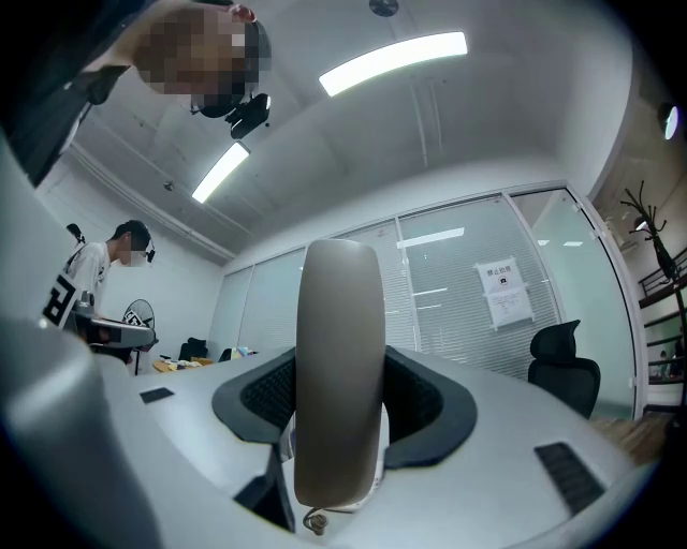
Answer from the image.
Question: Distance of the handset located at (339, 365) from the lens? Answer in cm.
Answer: 7.4

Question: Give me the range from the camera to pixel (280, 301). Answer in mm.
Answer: 1790

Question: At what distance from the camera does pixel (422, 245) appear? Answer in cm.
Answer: 127.4

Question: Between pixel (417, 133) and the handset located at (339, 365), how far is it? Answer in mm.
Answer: 2586

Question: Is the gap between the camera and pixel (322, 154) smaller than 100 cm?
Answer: no

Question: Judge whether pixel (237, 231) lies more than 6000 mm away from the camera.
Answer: no

